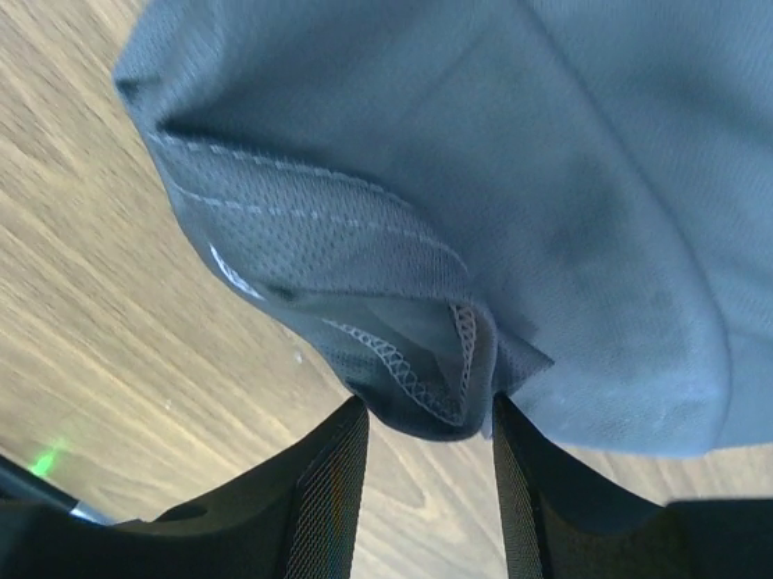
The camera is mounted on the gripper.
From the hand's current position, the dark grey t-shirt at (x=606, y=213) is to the right.
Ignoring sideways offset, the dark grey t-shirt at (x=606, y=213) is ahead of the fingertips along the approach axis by 1.7 cm.
